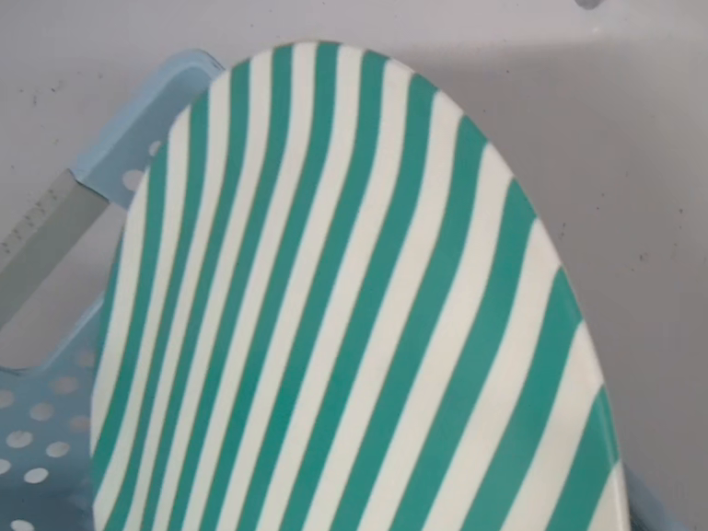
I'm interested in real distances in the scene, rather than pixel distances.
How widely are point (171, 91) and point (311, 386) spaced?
131 mm

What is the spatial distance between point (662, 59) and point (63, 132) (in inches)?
14.99

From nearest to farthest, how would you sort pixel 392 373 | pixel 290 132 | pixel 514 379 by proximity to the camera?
pixel 514 379 → pixel 392 373 → pixel 290 132

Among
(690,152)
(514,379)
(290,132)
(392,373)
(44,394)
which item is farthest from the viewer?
(44,394)

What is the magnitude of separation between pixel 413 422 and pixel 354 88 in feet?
0.250

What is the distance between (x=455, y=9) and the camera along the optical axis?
1.079 ft

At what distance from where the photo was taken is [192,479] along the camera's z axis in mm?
215

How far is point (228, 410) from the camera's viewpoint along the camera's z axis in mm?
203

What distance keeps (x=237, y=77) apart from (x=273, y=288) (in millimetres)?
59

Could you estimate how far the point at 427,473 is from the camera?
0.137m

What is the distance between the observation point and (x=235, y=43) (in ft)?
1.366

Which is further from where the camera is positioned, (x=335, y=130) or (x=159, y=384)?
(x=159, y=384)

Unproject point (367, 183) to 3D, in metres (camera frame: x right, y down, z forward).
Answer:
(0.005, -0.018, 0.157)

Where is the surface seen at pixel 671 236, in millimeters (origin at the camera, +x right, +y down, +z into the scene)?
(120, -12, 218)

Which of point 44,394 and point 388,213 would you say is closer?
point 388,213

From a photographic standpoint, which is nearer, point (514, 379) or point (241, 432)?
point (514, 379)

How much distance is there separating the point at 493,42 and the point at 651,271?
0.460 feet

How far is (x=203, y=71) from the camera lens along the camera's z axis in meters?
0.251

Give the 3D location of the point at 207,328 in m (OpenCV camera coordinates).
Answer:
(-0.044, 0.020, 0.214)

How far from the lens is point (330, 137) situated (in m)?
0.169

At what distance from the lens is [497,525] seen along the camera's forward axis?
11.8 centimetres

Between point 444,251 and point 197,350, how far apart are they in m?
0.111

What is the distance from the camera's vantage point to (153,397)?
0.778 ft
